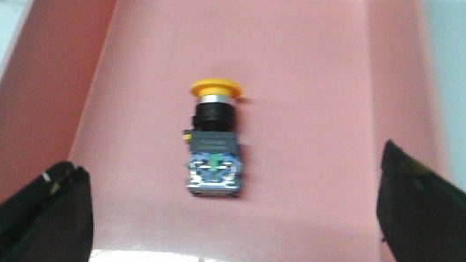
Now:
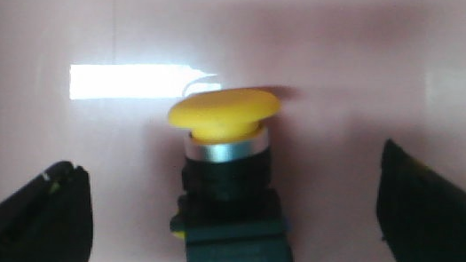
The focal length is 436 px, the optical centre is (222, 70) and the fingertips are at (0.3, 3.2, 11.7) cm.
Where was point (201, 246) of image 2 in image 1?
[198, 139]
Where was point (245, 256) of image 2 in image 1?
[218, 145]
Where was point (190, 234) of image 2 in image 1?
[193, 134]
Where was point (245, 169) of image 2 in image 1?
[222, 109]
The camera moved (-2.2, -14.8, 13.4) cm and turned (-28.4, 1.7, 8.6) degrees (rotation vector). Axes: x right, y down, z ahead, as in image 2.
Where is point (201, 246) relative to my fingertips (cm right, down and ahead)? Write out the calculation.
Same point in image 1: (198, 139)
Lens distortion: small
Corrected for the turn = (198, 139) rotated by (28.4, -1.7, -8.6) degrees = (177, -79)
Parallax in y = -79 - 246 = -325 px
Pixels from centre = -79 - 70 = -149 px
Depth = (focal length * move down - pixels from centre * move ahead) / parallax = (436 * (-14.8) - (-149) * 13.4) / (-325) = (-6452.8 - (-1996.6)) / (-325) = -4456.2 / (-325) = 13.7 cm
Right of the camera = (x - centre x) * depth / focal length = (201 - 222) * 13.7 / 436 = -0.7 cm
Down from the camera = (y - centre y) * depth / focal length = (246 - 70) * 13.7 / 436 = 5.5 cm
Offset = (right, down, depth) - fingertips = (-0.7, 5.5, 13.7) - (0.3, 3.2, 11.7) = (-1.0, 2.3, 2.0) cm
Between the fingers? no
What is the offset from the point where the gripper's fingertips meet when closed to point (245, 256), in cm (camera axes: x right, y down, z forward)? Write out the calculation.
Same point in image 1: (218, 145)
Lens distortion: small
Corrected for the turn = (218, 145) rotated by (28.4, -1.7, -8.6) degrees = (199, -75)
Parallax in y = -75 - 256 = -331 px
Pixels from centre = -75 - 70 = -145 px
Depth = (focal length * move down - pixels from centre * move ahead) / parallax = (436 * (-14.8) - (-145) * 13.4) / (-331) = (-6452.8 - (-1943)) / (-331) = -4509.8 / (-331) = 13.6 cm
Right of the camera = (x - centre x) * depth / focal length = (245 - 222) * 13.6 / 436 = 0.7 cm
Down from the camera = (y - centre y) * depth / focal length = (256 - 70) * 13.6 / 436 = 5.8 cm
Offset = (right, down, depth) - fingertips = (0.7, 5.8, 13.6) - (0.3, 3.2, 11.7) = (0.4, 2.6, 1.9) cm
Between the fingers? no
